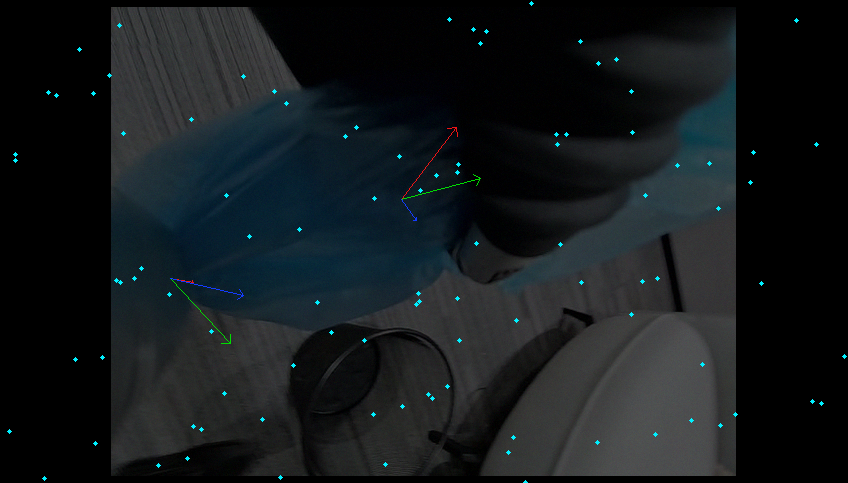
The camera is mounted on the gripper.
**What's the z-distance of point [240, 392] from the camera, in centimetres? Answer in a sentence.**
Seen from the camera, point [240, 392] lies at a depth of 49.8cm.

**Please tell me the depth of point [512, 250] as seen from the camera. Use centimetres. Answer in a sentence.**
The camera sees point [512, 250] at a depth of 7.6cm.

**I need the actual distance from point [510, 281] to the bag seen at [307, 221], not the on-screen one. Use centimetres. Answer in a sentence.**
Taking depth into account, point [510, 281] and the bag seen at [307, 221] are 6.9cm apart.

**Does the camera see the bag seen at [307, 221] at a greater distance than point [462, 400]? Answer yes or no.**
No

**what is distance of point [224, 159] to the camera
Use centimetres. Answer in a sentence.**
Along the camera's viewing axis, point [224, 159] is 8.6cm out.

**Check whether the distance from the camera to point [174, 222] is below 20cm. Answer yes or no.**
Yes

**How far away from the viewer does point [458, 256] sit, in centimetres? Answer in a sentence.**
Point [458, 256] appears at a camera distance of 10.1cm.

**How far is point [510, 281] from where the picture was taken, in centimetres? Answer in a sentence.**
The photo places point [510, 281] at a depth of 9.5cm.

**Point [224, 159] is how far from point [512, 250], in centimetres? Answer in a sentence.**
Point [512, 250] and point [224, 159] sit about 8.6cm from each other.

